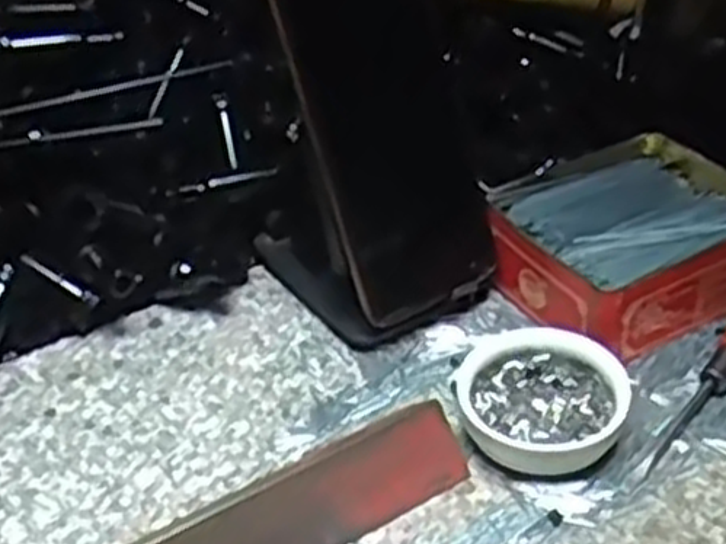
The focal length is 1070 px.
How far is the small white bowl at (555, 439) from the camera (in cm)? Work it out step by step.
Endpoints: (453, 395), (632, 395)
True size ≈ 7.8 cm
Apparent size = 632 - 453 = 179 px
Depth = focal length * true size / apparent size = 1070 * 7.8 / 179 = 46.6 cm
